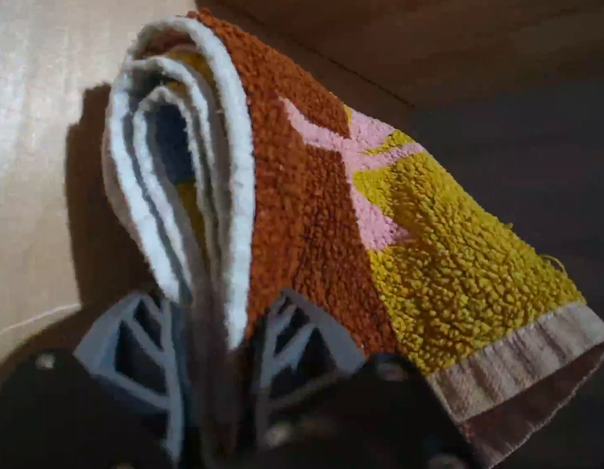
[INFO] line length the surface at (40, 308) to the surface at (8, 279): 0.013 metres
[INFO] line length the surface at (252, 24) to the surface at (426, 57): 0.144 metres
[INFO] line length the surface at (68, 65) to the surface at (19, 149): 0.031 metres
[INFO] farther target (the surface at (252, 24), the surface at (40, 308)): The surface at (252, 24)
